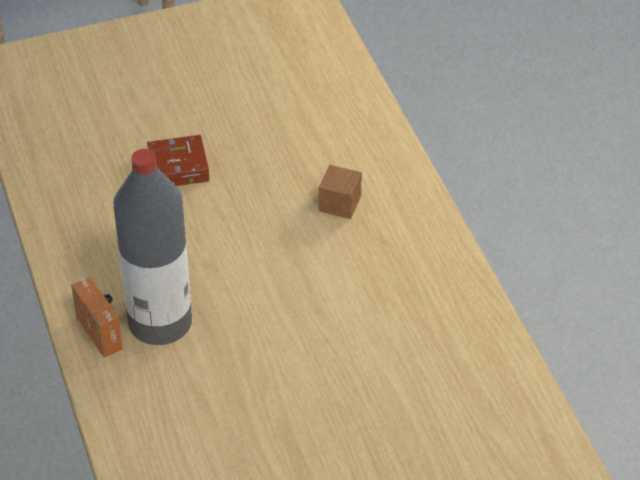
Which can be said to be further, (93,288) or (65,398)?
(65,398)

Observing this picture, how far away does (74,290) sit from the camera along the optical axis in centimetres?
223.4

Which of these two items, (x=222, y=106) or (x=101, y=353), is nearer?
(x=101, y=353)

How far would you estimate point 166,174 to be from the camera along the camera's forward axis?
2.440 meters

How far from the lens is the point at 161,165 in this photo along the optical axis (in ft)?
8.045

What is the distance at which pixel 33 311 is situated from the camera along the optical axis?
345.5 centimetres

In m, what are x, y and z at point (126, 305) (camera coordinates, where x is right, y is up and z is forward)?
(-0.259, -0.088, 2.236)

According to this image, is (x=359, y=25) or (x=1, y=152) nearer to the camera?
(x=1, y=152)

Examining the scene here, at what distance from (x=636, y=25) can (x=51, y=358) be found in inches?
66.41

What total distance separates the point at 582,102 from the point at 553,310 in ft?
2.144

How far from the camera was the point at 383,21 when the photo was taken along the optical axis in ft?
13.448

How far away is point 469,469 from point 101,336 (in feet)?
1.685

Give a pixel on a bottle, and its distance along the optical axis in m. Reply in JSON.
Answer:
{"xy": [153, 253], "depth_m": 2.122}

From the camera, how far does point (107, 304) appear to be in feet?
7.263

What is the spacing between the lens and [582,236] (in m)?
3.606

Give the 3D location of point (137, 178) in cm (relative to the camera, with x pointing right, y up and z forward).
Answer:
(-22.6, 7.6, 206.6)

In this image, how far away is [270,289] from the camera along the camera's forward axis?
2.324 m

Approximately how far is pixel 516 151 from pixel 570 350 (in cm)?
58.5
